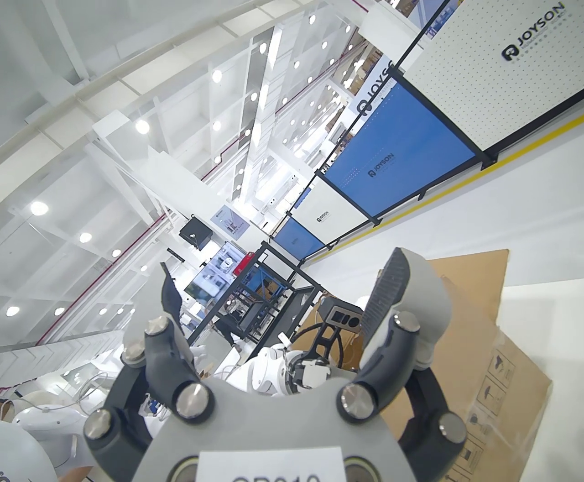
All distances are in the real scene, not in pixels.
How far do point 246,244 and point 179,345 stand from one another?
3624mm

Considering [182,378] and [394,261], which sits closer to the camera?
[182,378]

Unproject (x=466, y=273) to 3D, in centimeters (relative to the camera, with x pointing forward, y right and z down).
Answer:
(36.6, 30.4, 6.3)

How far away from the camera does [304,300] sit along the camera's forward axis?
1082 mm

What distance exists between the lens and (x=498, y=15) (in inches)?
46.14

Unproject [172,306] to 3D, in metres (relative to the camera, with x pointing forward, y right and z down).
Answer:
(0.097, -0.051, 0.031)

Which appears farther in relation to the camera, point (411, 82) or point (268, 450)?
point (411, 82)

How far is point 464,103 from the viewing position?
1653mm

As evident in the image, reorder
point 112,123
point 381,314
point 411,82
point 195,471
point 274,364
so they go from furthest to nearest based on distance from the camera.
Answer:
point 112,123 → point 411,82 → point 274,364 → point 381,314 → point 195,471

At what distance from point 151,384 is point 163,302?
0.111ft

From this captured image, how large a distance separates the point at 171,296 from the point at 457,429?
0.116m

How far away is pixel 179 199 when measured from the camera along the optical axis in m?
3.611

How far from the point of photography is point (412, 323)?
73 mm

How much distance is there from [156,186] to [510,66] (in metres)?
4.343

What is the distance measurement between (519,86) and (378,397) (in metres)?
2.334

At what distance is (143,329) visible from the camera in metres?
0.081

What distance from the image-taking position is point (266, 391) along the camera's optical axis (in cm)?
35.6

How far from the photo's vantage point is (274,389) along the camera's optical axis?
0.342 meters

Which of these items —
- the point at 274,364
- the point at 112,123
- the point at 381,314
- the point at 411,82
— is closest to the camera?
the point at 381,314

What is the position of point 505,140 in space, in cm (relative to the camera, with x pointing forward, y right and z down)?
(166.9, 176.2, -77.9)

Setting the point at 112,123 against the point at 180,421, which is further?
the point at 112,123

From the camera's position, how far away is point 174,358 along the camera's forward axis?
69 millimetres

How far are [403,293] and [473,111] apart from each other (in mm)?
2358
